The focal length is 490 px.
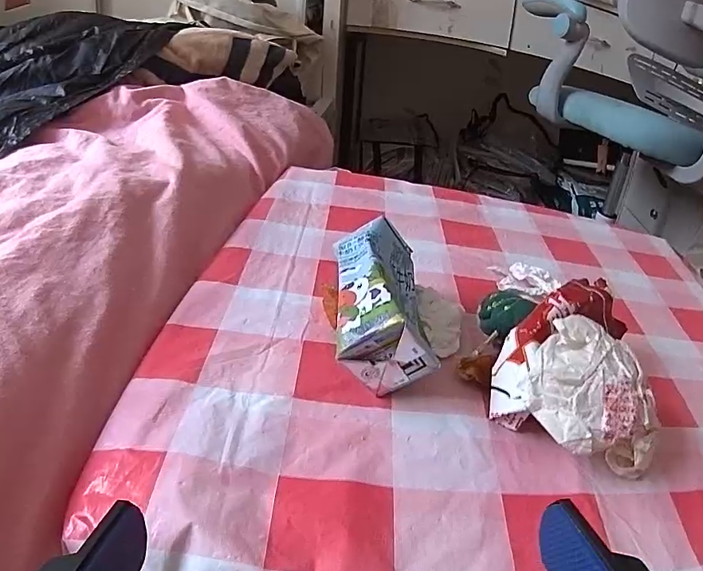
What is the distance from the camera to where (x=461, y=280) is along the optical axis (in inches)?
15.75

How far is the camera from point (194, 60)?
2.290ft

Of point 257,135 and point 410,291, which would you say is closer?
point 410,291

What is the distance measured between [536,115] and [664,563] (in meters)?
1.713

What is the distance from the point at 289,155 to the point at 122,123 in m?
0.221

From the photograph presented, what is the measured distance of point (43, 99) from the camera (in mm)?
536

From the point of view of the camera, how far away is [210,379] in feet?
0.884

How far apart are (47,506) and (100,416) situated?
0.207 ft

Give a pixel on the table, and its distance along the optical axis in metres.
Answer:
[343,528], 0.196 metres

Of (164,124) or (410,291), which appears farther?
(164,124)

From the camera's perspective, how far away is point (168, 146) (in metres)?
0.476

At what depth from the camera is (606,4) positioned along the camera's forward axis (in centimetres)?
98.8

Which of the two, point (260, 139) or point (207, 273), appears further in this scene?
point (260, 139)

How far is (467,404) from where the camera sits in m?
0.277

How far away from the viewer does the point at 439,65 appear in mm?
1598

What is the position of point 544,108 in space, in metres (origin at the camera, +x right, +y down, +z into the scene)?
(0.363, -0.348, 0.846)

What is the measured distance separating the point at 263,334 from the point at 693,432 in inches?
11.91

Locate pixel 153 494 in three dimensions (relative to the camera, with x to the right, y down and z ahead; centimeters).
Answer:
(-9.0, 9.1, 19.3)
